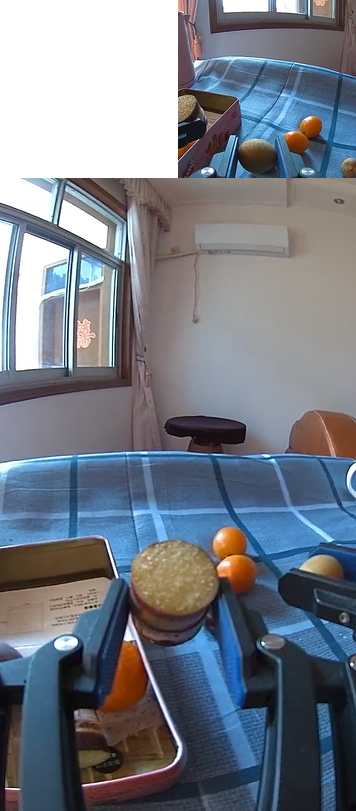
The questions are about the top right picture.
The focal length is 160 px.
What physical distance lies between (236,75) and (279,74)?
0.391 ft

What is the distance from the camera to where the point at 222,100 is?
307mm

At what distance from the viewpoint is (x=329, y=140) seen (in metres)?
0.255

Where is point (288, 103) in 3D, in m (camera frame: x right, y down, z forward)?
(0.046, 0.030, 0.347)

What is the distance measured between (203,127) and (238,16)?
4.304 ft

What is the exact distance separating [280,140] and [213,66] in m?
0.445

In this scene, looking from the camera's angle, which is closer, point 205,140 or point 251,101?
point 205,140

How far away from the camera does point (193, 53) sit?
3.294 ft

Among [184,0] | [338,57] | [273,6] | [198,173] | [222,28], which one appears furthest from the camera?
[338,57]

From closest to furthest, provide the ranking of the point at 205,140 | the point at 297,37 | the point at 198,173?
the point at 198,173, the point at 205,140, the point at 297,37

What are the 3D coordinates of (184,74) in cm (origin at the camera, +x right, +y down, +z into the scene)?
(-24.1, -4.6, 43.0)

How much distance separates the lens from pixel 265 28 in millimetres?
1382

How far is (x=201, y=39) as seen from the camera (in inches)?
39.50

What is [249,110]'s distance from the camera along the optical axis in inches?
13.01

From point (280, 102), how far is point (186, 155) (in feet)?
0.771

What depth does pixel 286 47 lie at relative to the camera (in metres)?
1.588

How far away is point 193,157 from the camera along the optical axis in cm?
17.1

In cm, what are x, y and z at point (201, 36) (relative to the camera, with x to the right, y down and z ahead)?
(-44.3, -36.6, 100.0)

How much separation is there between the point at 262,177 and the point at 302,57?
5.577 ft

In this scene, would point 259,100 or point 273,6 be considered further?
point 273,6

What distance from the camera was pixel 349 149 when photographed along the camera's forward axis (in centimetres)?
22.8

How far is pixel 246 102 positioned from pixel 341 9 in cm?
223.2

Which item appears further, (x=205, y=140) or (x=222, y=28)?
(x=222, y=28)
